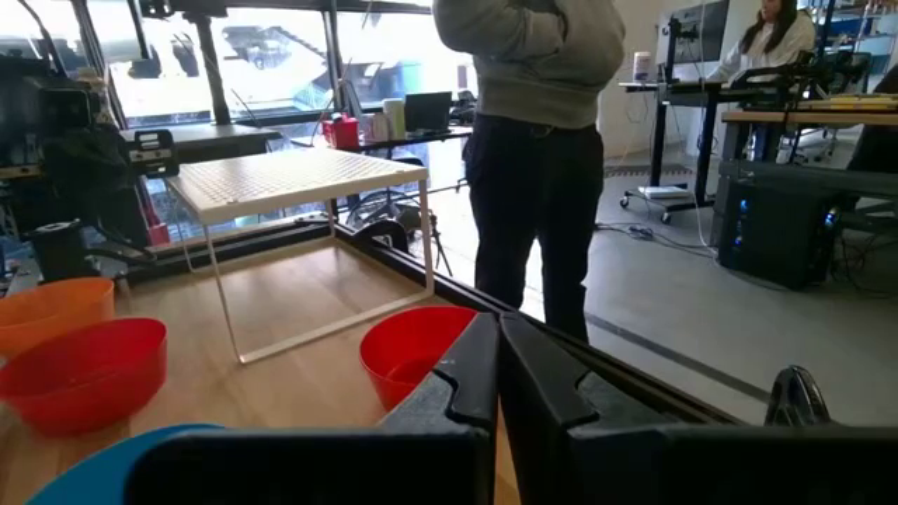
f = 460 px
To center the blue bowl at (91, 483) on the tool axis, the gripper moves 0.229 meters left and 0.167 meters down.
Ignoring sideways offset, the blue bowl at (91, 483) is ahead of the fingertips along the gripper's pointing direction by 0.108 meters.
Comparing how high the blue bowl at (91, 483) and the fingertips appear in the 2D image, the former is lower.
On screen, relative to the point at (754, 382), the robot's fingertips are higher.
